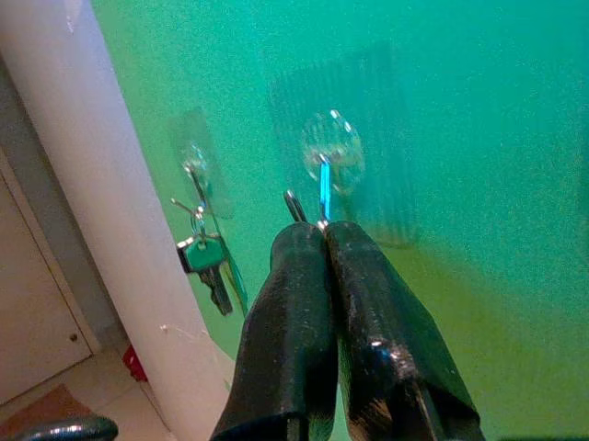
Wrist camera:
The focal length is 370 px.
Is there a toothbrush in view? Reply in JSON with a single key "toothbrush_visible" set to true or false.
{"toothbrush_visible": false}
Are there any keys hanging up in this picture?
Yes, a small bunch of keys is hanging on the left.
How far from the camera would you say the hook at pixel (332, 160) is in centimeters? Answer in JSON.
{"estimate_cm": 11.7}
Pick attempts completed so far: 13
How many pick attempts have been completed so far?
13 pick attempts
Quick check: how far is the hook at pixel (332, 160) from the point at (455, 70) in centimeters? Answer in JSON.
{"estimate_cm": 4.6}
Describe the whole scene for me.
A pair of black gripper fingers reaches toward a metal hook on a clear adhesive pad stuck to a green surface. To the left, a similar hook holds a few keys, one with a green head. Beyond a pale edge on the left, there is a light-coloured door and a tiled floor with a reddish mat.
